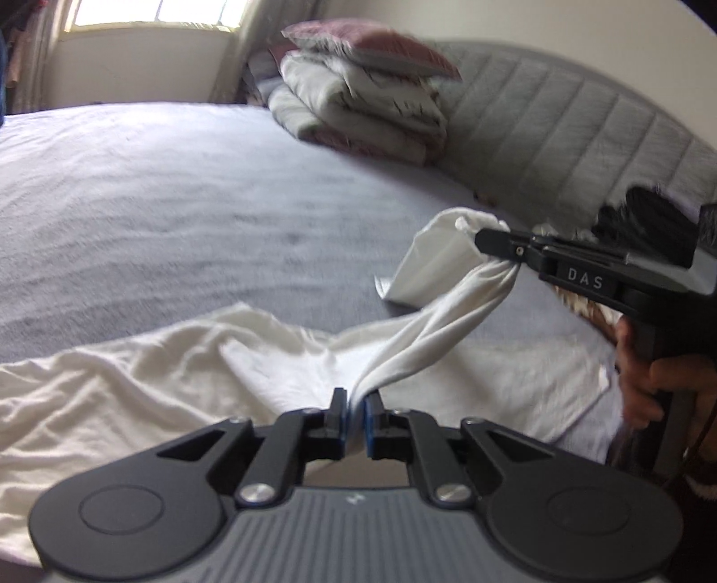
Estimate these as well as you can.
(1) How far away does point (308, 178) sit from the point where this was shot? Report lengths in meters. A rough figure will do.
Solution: In this image, the depth of point (308, 178) is roughly 0.64 meters.
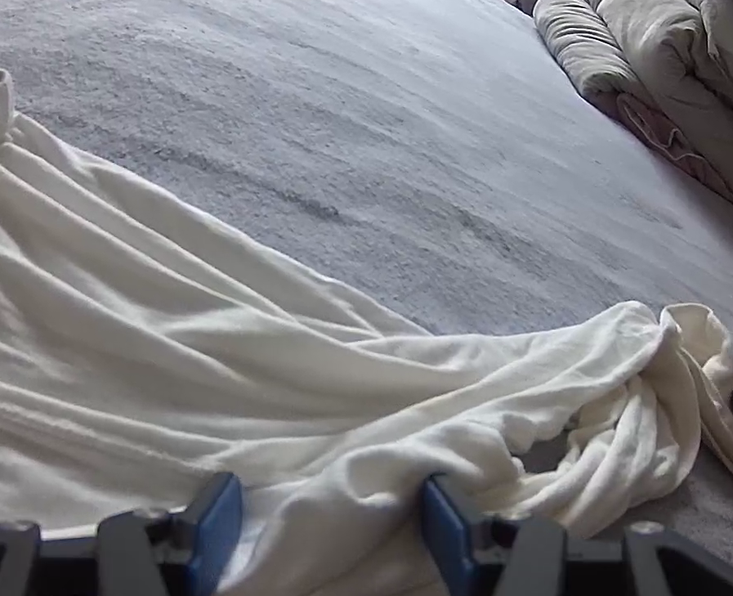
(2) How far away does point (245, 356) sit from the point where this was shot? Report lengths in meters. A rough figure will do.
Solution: In this image, the depth of point (245, 356) is roughly 0.19 meters.
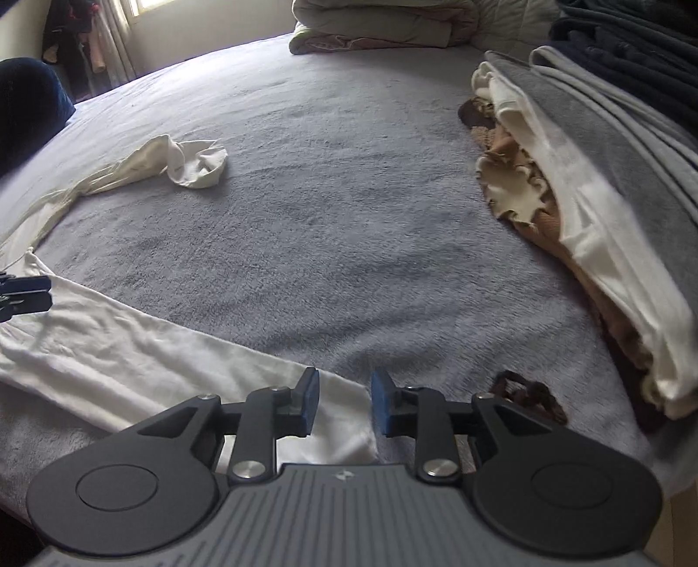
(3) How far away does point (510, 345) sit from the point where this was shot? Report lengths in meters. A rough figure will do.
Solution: In this image, the depth of point (510, 345) is roughly 0.17 meters.
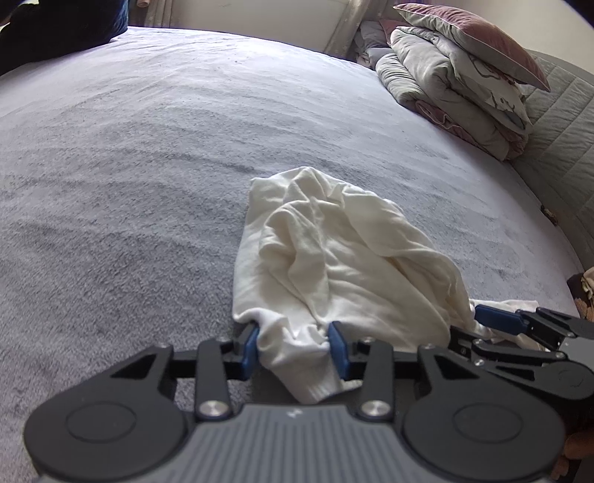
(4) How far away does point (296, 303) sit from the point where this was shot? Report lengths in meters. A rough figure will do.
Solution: In this image, the depth of point (296, 303) is roughly 0.16 meters.
